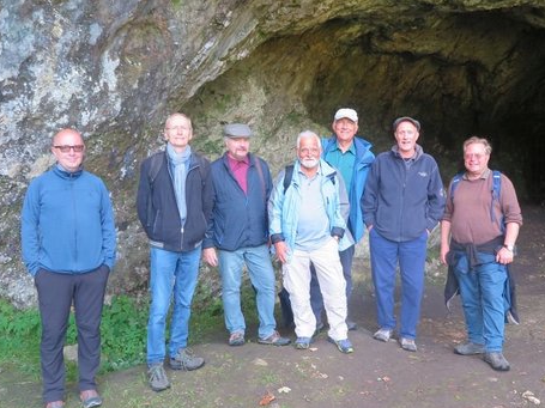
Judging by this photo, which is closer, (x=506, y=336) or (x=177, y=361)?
(x=177, y=361)

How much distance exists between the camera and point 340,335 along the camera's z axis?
17.1ft

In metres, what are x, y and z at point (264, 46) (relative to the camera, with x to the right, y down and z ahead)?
(-0.11, -2.27, 8.28)

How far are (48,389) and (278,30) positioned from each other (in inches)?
206

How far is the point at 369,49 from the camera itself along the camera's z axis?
406 inches

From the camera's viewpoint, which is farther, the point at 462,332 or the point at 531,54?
the point at 531,54

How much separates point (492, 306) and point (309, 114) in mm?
5495

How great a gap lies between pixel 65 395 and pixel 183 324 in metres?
1.04

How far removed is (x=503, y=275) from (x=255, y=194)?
2.31m

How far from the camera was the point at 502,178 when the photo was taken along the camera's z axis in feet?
16.3

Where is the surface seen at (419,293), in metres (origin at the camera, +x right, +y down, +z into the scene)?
(1.37, 0.84, 5.26)

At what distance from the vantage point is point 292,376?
4722 millimetres

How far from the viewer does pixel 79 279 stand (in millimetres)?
4366

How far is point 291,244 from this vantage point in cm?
507

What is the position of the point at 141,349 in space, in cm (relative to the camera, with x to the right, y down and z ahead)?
(-126, 142, 568)

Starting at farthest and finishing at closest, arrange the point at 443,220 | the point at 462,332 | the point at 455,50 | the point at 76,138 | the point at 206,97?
the point at 455,50, the point at 206,97, the point at 462,332, the point at 443,220, the point at 76,138

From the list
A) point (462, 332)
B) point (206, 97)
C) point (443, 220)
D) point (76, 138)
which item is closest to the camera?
point (76, 138)

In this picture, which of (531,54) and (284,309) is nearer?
(284,309)

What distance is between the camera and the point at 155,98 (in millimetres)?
6604

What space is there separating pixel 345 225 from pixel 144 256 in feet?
9.67

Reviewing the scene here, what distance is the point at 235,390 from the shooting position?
4.56 m

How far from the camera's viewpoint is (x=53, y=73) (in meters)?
5.85

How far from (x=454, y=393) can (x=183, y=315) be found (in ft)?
7.68
